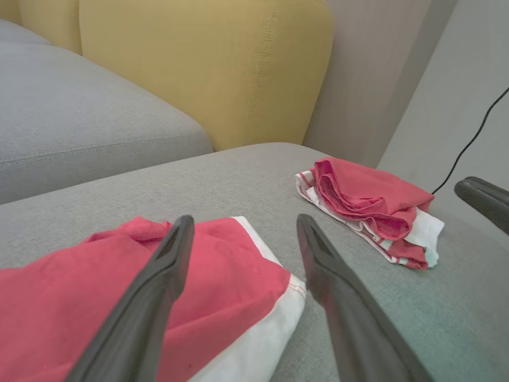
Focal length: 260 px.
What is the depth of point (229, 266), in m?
0.173
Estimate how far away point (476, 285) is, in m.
0.276
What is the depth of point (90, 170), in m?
0.450
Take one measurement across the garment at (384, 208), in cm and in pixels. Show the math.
Real size ≈ 18.0 cm
Opposite edges: (319, 160), (436, 247)
Apparent size = √((436 - 319)² + (247 - 160)²) = 146 px
